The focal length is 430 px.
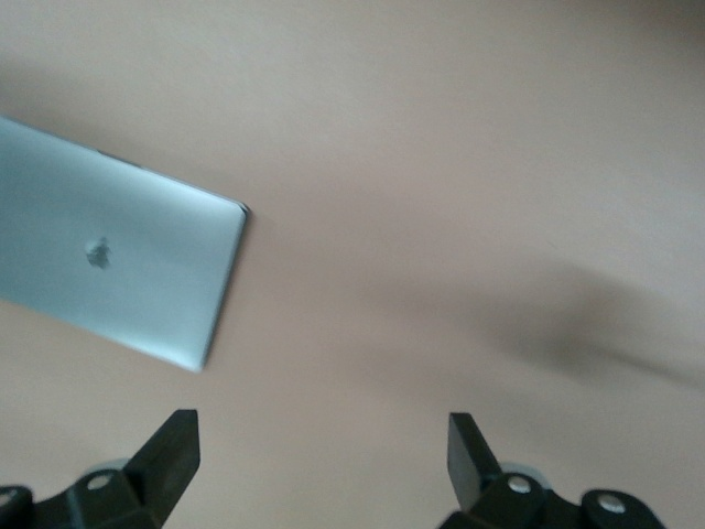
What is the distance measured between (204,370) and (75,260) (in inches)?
7.82

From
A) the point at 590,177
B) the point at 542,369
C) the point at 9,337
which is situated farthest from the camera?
the point at 9,337

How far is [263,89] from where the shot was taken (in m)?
0.450

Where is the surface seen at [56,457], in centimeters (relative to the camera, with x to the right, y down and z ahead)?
(-39.8, 25.6, 56.4)

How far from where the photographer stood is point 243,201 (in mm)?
476

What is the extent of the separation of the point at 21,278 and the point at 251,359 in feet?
0.958

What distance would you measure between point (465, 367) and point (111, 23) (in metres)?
0.542

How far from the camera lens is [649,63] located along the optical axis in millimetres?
421

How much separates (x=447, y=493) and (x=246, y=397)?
0.282 m

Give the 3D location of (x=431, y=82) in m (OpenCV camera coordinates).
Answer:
(0.078, -0.190, 0.438)

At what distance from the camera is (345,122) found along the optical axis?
45.2 cm

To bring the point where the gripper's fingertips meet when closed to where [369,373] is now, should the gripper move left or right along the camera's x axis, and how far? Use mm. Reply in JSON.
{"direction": "right", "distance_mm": 28}

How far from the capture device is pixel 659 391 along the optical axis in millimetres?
492

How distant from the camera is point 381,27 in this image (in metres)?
0.430

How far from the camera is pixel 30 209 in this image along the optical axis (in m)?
0.488

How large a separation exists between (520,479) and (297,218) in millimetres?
402

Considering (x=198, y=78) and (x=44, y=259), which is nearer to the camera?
(x=198, y=78)

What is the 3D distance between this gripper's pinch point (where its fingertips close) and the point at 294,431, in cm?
40.2

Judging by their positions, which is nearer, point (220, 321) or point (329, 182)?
point (329, 182)

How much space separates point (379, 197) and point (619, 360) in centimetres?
33.4

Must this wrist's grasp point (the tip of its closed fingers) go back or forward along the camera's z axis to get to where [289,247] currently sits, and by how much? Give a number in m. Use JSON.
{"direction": "forward", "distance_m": 0.320}

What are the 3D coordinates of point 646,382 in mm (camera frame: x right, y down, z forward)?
(338, 136, 491)

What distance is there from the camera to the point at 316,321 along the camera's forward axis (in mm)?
500

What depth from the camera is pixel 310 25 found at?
0.434 m

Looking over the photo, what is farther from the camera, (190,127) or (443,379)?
(443,379)

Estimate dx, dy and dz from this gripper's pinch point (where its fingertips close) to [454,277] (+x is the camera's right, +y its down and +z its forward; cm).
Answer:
(12.2, -4.7, 31.5)

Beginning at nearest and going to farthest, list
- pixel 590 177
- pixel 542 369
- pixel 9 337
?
pixel 590 177 < pixel 542 369 < pixel 9 337
